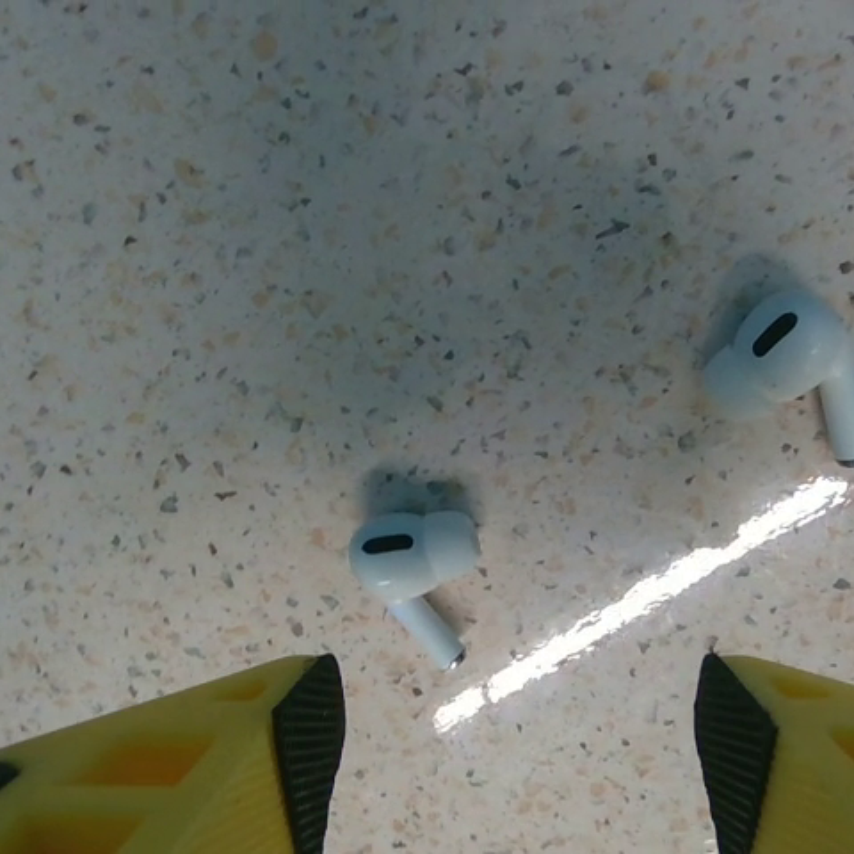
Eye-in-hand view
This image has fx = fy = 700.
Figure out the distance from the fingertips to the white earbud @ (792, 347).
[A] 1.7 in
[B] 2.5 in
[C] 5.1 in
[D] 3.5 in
B
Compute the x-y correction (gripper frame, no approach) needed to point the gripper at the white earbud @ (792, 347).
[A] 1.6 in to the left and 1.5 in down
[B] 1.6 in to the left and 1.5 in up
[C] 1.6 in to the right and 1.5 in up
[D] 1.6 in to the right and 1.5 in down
C
